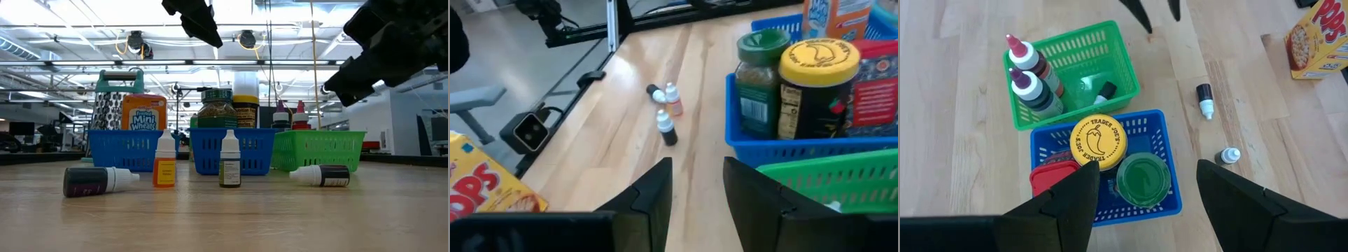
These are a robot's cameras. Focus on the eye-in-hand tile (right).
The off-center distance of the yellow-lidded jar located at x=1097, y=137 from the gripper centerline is 3 cm left.
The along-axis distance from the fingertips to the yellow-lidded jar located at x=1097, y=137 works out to 8 cm.
